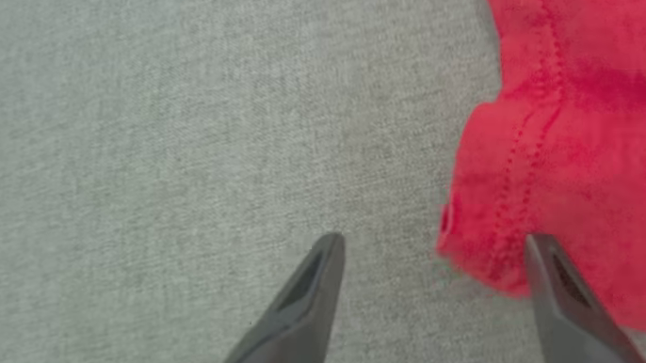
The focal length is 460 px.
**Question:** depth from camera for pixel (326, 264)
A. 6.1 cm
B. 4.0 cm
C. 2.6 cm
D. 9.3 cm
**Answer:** D. 9.3 cm

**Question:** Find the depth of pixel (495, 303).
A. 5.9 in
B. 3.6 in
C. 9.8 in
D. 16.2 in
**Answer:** B. 3.6 in

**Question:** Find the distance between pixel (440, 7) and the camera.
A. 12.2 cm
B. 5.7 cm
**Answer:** A. 12.2 cm

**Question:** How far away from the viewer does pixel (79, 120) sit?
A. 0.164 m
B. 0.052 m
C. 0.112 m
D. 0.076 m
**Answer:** A. 0.164 m

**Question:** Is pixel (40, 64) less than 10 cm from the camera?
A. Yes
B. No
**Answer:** B. No

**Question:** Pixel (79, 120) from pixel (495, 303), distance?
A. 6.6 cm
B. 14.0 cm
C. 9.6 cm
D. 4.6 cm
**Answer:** B. 14.0 cm

